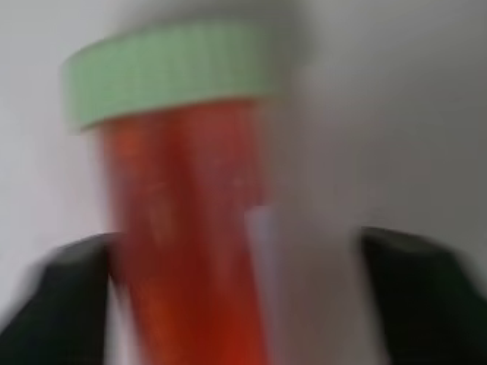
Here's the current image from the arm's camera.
- What does the green cap near (189, 62) measure lengthwise?
- 0.035 metres.
- Any idea how wide the green cap near (189, 62) is?
- 0.012 metres.
